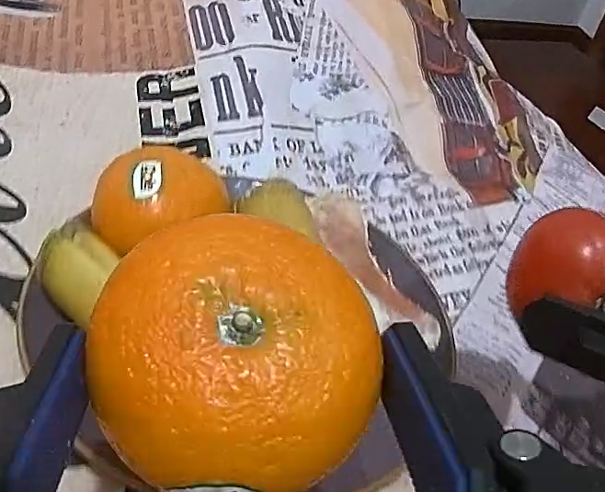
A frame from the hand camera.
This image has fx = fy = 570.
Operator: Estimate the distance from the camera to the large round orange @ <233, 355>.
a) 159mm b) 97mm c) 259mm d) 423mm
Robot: b
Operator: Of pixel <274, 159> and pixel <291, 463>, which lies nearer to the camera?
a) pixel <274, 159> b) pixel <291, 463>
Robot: b
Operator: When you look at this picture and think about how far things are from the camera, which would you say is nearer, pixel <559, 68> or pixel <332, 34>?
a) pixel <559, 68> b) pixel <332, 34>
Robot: b
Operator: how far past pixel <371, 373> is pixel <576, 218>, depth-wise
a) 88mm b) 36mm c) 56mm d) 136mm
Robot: c
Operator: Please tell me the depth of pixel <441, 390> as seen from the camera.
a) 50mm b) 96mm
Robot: b
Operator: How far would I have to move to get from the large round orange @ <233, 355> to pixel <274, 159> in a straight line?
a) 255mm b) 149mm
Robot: a
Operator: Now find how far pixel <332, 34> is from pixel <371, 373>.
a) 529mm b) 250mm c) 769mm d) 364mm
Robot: d
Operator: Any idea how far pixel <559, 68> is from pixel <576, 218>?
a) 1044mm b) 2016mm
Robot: b
